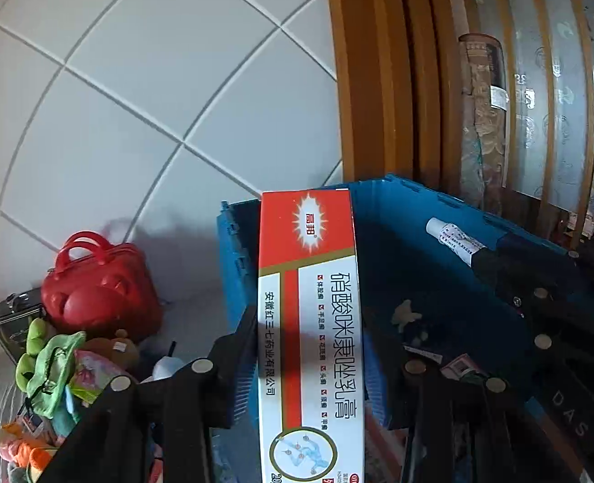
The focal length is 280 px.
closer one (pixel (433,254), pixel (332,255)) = Pixel (332,255).
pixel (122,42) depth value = 446 mm.
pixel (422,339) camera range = 509 mm.
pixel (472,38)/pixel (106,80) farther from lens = Pixel (472,38).
